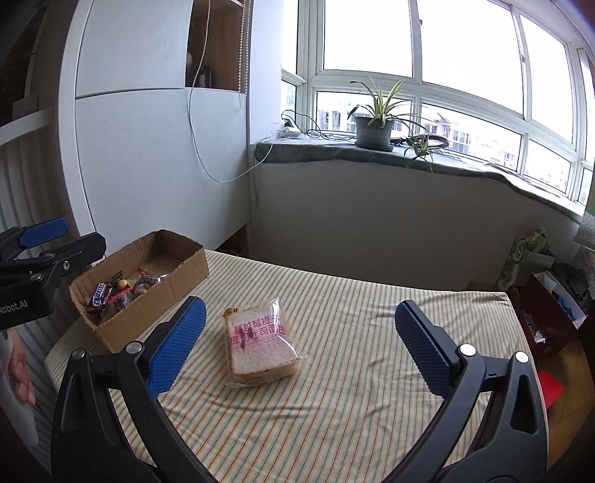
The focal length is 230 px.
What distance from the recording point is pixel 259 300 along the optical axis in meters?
0.36

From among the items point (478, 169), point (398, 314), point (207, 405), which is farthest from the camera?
point (478, 169)

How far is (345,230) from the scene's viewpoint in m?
0.80

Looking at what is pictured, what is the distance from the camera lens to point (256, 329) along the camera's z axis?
0.26 m

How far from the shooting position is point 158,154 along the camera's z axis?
43.8 centimetres

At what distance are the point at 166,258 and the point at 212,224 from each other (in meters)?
0.28

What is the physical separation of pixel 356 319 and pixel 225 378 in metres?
0.21

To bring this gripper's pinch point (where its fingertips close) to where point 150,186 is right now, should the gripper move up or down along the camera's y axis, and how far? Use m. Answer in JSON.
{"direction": "up", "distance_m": 0.147}

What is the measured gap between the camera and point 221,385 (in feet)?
0.72

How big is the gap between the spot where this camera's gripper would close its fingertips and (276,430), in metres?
0.18

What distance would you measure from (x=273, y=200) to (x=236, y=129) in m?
0.30

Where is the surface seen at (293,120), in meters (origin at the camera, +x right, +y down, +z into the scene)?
(-0.028, -0.660, 1.205)

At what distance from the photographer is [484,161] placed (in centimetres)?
105.6

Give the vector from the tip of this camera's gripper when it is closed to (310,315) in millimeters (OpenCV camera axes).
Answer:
(17, 87, 205)

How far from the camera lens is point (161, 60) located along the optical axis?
1.110 feet

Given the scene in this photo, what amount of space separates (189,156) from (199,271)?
33.8cm

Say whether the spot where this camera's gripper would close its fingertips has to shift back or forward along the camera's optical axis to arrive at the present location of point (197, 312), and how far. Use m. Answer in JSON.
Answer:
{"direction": "back", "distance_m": 0.037}

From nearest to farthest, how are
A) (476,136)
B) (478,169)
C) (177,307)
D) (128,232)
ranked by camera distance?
(177,307), (128,232), (478,169), (476,136)

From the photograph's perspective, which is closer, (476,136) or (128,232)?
(128,232)

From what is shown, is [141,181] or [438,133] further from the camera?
[438,133]

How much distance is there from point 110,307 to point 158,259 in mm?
171

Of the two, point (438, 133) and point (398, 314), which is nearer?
point (398, 314)

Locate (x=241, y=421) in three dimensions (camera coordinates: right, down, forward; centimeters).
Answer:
(-6.2, 20.2, 18.1)

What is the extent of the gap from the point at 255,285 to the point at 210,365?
0.553 feet

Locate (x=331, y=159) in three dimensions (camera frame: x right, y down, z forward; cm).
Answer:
(10.6, -24.7, 71.8)

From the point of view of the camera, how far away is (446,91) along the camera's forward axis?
98.7cm

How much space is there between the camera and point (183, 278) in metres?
0.34
